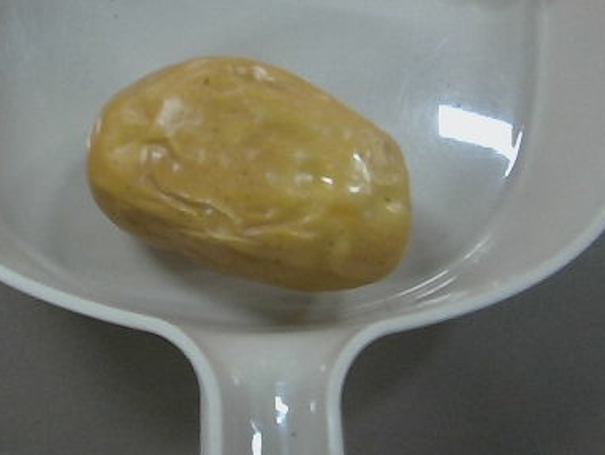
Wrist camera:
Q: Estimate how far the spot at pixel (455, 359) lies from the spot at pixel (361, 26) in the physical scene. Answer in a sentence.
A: The real-world distance between the spot at pixel (361, 26) and the spot at pixel (455, 359) is approximately 115 millimetres.
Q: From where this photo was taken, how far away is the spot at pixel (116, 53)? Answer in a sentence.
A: Seen from the camera, the spot at pixel (116, 53) lies at a depth of 239 millimetres.
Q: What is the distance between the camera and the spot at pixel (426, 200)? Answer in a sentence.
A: The picture puts the spot at pixel (426, 200) at a depth of 244 millimetres.
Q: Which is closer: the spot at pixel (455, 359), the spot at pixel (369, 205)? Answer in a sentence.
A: The spot at pixel (455, 359) and the spot at pixel (369, 205) differ in depth, and the closer of them is the spot at pixel (369, 205).
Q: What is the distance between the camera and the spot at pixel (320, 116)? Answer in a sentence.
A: The distance between the lens and the spot at pixel (320, 116) is 198 millimetres.
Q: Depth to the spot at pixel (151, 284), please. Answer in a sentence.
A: Along the camera's viewing axis, the spot at pixel (151, 284) is 217 millimetres out.
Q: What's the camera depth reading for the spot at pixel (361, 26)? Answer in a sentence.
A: The scene depth at the spot at pixel (361, 26) is 257 millimetres.
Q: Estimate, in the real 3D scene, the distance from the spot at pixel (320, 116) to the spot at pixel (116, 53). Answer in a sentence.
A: The distance of the spot at pixel (320, 116) from the spot at pixel (116, 53) is about 84 millimetres.
